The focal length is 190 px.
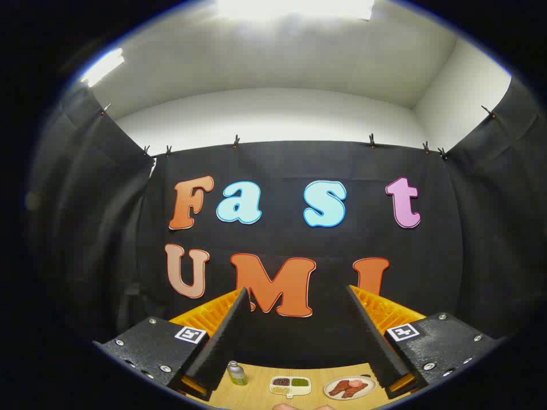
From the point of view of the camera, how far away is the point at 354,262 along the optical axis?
2.110 feet

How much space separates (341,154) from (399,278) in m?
0.702

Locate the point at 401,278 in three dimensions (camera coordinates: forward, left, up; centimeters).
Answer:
(57.2, -51.3, -34.2)

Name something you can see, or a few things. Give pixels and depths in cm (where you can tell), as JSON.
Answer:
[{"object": "small bottle", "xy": [237, 373]}, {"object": "round plate", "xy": [350, 388]}, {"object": "black cloth wall", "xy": [293, 240], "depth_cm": 72.9}, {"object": "divided tray", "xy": [290, 385]}, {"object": "tabletop", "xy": [259, 393]}]

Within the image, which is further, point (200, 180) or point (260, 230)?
point (200, 180)

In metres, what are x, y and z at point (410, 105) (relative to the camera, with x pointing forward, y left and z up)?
(1.649, -1.758, 1.604)

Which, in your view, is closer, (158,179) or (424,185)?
(424,185)

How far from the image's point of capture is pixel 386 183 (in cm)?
72.6

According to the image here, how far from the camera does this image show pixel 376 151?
0.799 meters

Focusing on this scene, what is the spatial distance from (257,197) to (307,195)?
220 millimetres

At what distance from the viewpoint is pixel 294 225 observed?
74.7cm

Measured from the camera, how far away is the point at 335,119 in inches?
66.21

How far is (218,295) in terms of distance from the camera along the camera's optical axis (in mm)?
732

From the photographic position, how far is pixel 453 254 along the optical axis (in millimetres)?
531

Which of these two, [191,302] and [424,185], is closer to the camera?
[424,185]

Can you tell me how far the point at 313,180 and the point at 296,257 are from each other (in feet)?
1.256

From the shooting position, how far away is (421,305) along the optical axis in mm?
497

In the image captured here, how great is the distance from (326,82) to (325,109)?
501 millimetres
